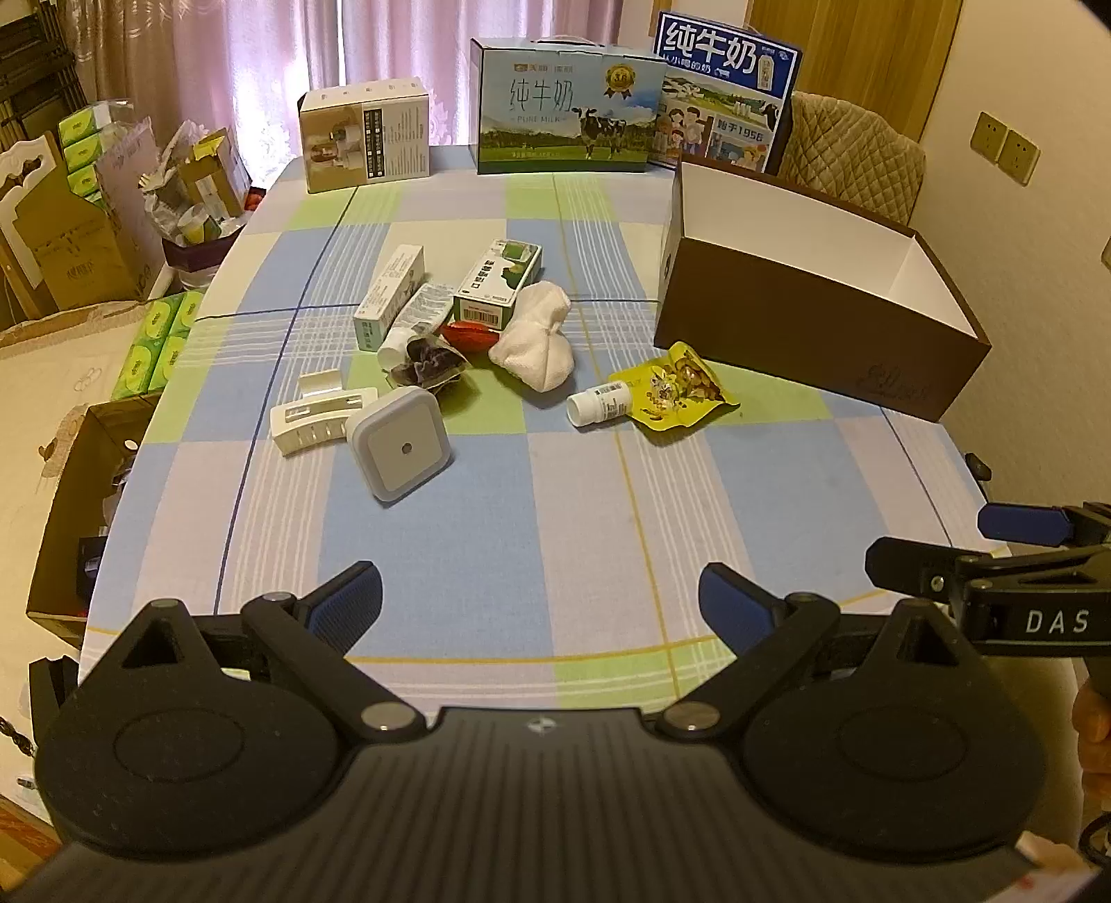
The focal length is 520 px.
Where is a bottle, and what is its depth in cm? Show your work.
Pixel: (603, 403)
Edge pixels: (567, 413), (631, 394)
Apparent size = sqrt((631 - 567)**2 + (413 - 394)**2) = 67 px
Physical size ~ 5.3 cm
Depth = focal length * physical size / apparent size = 520 * 5.3 / 67 = 41.1 cm
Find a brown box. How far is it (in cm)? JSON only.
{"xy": [784, 280], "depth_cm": 39.0}
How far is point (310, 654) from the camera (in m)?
0.072
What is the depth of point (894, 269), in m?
0.565
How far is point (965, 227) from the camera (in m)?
0.734
